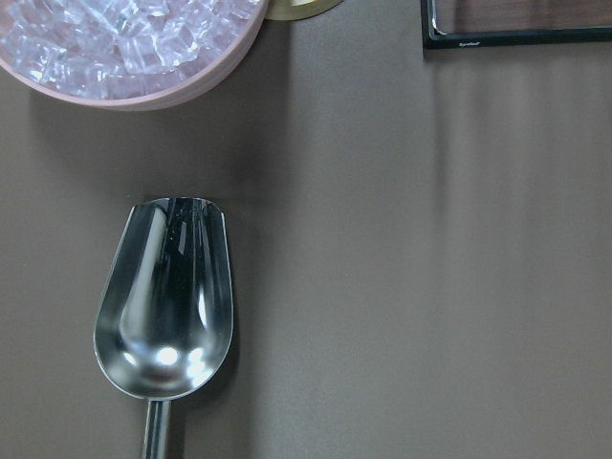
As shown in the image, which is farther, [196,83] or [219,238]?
[219,238]

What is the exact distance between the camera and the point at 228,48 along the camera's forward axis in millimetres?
275

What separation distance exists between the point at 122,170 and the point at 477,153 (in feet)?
0.94

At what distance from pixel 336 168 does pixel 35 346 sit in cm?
27.8

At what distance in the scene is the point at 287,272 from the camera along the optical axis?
13.88 inches

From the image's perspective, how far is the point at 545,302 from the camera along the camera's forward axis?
0.35m

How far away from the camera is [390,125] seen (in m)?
0.36

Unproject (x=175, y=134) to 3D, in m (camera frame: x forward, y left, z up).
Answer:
(0.357, 0.106, 0.076)

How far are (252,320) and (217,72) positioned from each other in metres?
0.19

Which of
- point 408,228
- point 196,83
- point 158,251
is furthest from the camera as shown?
point 408,228

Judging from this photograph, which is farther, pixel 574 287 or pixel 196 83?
pixel 574 287

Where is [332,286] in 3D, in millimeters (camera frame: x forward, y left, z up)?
(352, -20, -46)

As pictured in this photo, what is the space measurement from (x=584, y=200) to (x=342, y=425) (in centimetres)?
26.3

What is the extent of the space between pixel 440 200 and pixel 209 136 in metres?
0.19

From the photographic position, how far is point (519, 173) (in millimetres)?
354

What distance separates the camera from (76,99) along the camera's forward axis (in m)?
0.27

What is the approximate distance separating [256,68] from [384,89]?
0.344 feet

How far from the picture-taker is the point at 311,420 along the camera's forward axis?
13.71 inches

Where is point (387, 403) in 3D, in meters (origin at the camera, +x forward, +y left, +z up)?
(0.348, -0.063, -0.138)

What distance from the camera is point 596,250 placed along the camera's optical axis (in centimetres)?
35.1

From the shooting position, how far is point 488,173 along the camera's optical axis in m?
0.35

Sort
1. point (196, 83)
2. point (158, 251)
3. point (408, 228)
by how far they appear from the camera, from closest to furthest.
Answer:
point (196, 83)
point (158, 251)
point (408, 228)
